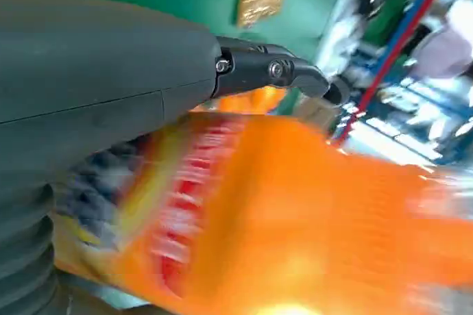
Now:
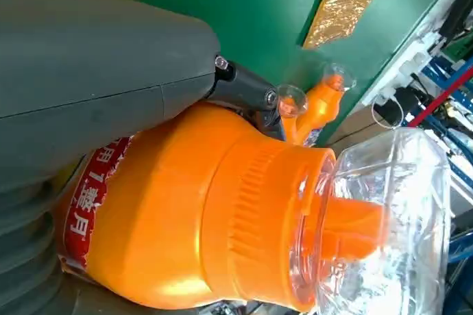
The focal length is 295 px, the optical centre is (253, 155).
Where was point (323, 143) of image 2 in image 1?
hidden
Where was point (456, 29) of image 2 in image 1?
[369, 7]
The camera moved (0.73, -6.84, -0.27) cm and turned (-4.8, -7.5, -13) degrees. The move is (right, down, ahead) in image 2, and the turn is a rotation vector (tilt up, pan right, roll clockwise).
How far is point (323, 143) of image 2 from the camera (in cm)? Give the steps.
Same point in image 1: hidden, so can't triangulate
Depth ≈ 93.3 cm
